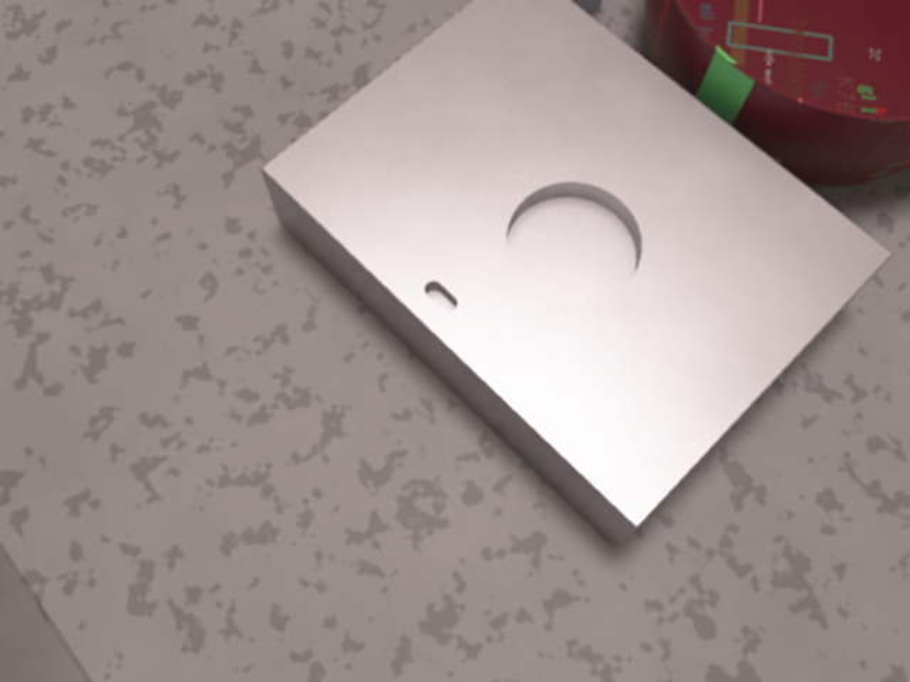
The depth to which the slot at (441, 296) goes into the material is 0.6 centimeters.
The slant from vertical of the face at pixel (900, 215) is 90 deg.
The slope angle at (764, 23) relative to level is 0 deg.
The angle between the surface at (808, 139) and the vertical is 3 deg.
